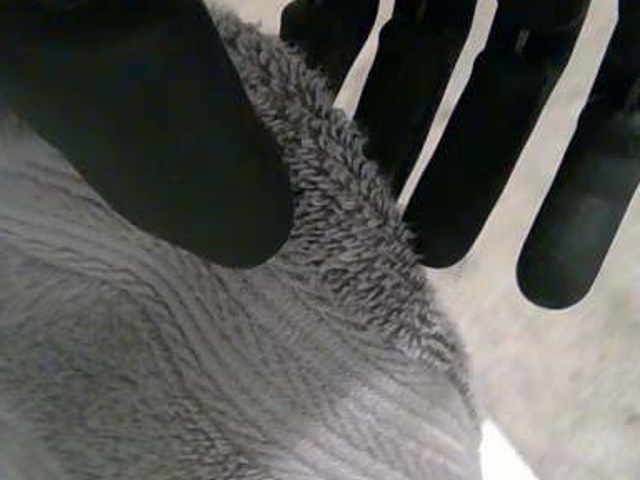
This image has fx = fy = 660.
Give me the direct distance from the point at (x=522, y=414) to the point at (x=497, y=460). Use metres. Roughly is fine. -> 0.06
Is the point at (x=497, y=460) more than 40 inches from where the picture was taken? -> No.
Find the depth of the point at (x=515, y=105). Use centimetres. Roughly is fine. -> 14
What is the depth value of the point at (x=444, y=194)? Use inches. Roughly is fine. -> 5
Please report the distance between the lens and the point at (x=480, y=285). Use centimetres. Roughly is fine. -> 60
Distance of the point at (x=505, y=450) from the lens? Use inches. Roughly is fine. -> 23
